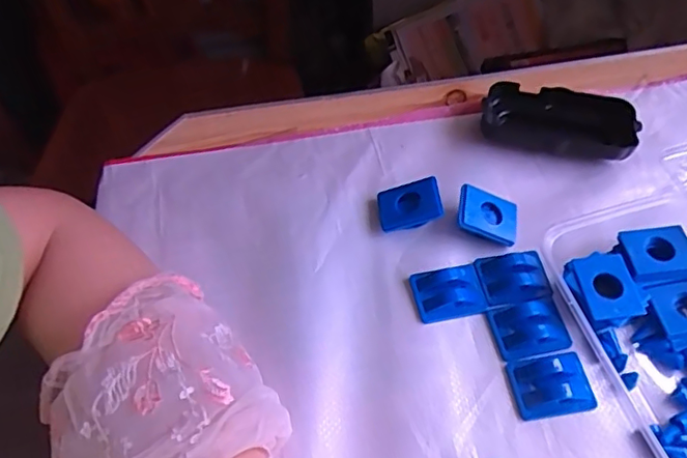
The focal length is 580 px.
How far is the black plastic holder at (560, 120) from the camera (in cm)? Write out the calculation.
Edges: (481, 107), (637, 135)
Actual size: about 12.3 cm
Size in the image = sqrt((637 - 481)^2 + (135 - 107)^2) = 158 px
Depth = focal length * actual size / size in the image = 580 * 12.3 / 158 = 45.2 cm
